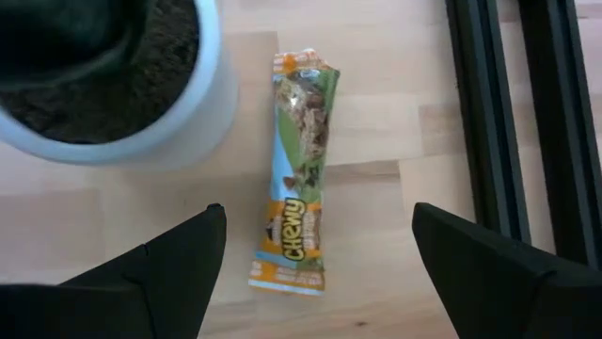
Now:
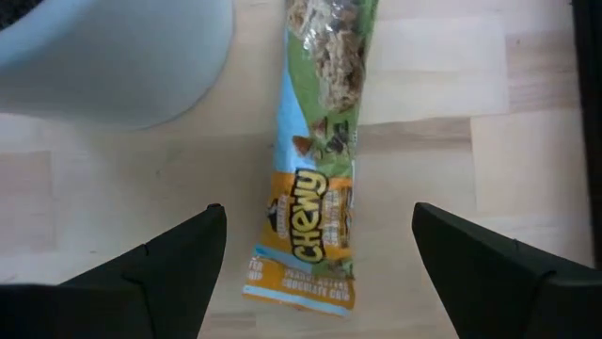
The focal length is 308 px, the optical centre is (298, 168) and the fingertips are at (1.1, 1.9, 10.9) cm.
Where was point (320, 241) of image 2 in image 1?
[302, 245]
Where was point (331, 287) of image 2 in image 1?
[309, 277]
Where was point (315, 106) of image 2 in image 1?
[297, 157]
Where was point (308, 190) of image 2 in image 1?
[294, 212]
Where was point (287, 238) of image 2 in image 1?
[279, 244]
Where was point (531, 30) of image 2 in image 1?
[434, 103]
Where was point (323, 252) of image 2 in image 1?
[303, 253]
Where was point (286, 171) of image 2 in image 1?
[278, 200]
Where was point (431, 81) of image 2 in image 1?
[372, 137]
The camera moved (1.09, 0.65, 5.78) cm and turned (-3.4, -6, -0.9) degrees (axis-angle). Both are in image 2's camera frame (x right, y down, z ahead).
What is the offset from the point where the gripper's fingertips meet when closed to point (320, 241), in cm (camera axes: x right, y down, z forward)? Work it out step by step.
In image 1: (302, 245)
Lens distortion: small
With the camera's turn undone = (302, 245) rotated by (3.4, 6, 0.9) degrees = (333, 227)
Parallax in y = 227 - 241 = -14 px
Pixels from centre = 227 - 168 = 59 px
Depth = (focal length * move down - pixels from centre * move ahead) / parallax = (308 * 0.65 - 59 * 5.78) / (-14) = (200.2 - 341.02) / (-14) = -140.82 / (-14) = 10.1 cm
Right of the camera = (x - centre x) * depth / focal length = (320 - 298) * 10.1 / 308 = 0.7 cm
Down from the camera = (y - centre y) * depth / focal length = (241 - 168) * 10.1 / 308 = 2.4 cm
From the fingertips = (right, down, depth) - fingertips = (0.7, 2.4, 10.1) - (1.1, 1.9, 10.9) = (-0.4, 0.5, -0.8) cm
Is that point where the fingertips would close? yes
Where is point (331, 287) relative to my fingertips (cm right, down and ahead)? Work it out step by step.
In image 1: (309, 277)
Lens distortion: small
With the camera's turn undone = (309, 277) rotated by (3.4, 6, 0.9) degrees = (339, 258)
Parallax in y = 258 - 287 = -29 px
Pixels from centre = 258 - 168 = 90 px
Depth = (focal length * move down - pixels from centre * move ahead) / parallax = (308 * 0.65 - 90 * 5.78) / (-29) = (200.2 - 520.2) / (-29) = -320 / (-29) = 11.0 cm
Right of the camera = (x - centre x) * depth / focal length = (331 - 298) * 11.0 / 308 = 1.2 cm
Down from the camera = (y - centre y) * depth / focal length = (287 - 168) * 11.0 / 308 = 4.2 cm
From the fingertips = (right, down, depth) - fingertips = (1.2, 4.2, 11.0) - (1.1, 1.9, 10.9) = (0.1, 2.3, 0.1) cm
Is that point where the fingertips would close? no
